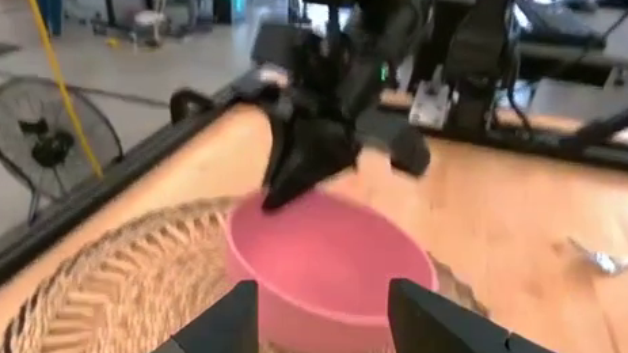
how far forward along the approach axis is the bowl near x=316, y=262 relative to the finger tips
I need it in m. 0.230
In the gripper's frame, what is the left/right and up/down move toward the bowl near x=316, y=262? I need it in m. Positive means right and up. (0.019, -0.103)
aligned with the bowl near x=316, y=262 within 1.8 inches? no
